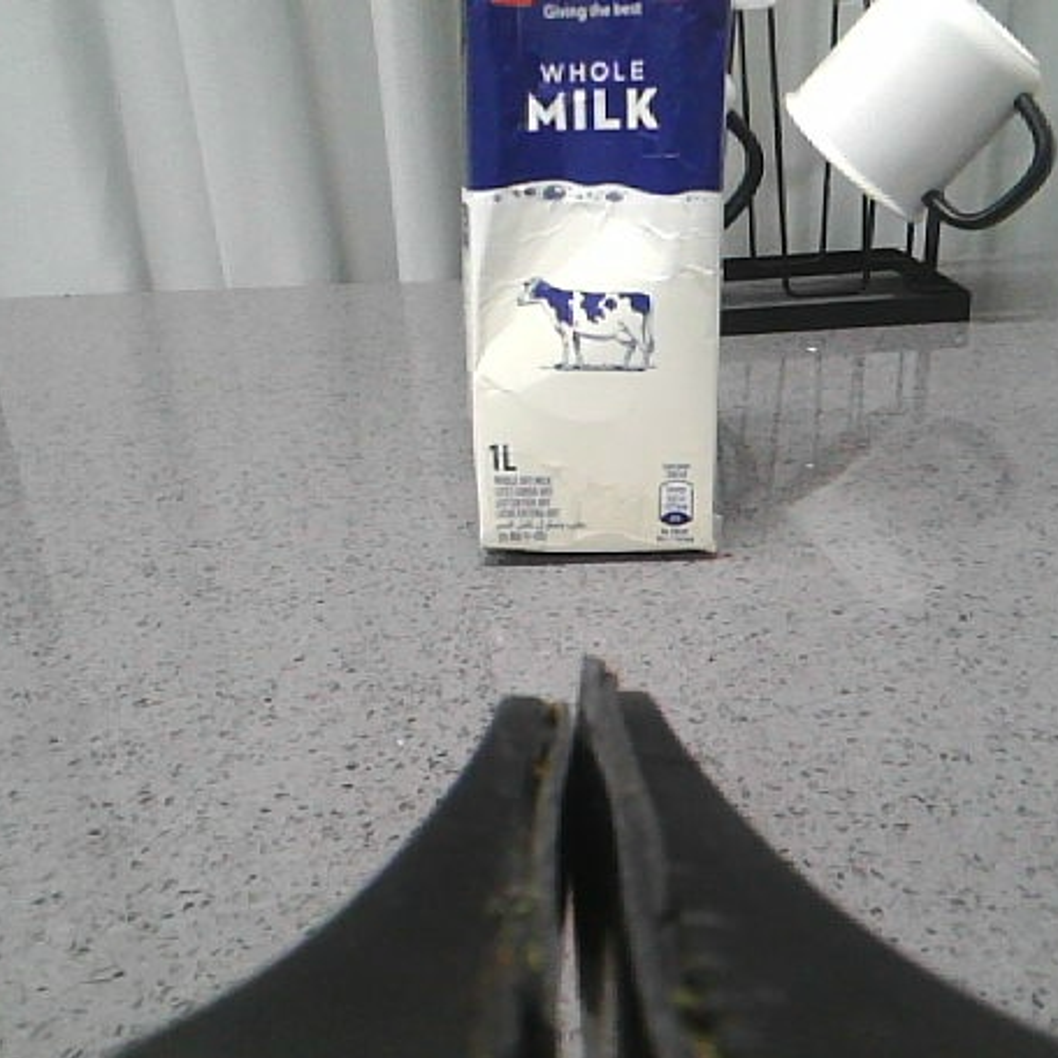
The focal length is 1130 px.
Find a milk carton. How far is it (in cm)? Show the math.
Pixel: (592, 98)
Opposite edges: (465, 276), (718, 276)
Size in the image = 718 - 465 = 253 px
Actual size ~ 7.2 cm
Distance = focal length * actual size / size in the image = 1130 * 7.2 / 253 = 32.2 cm
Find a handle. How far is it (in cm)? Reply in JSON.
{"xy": [1045, 149], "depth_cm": 54.0}
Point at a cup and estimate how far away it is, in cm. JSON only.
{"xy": [926, 80], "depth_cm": 51.9}
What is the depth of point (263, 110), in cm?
72.3
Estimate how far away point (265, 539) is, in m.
0.39
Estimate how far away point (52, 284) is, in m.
0.77
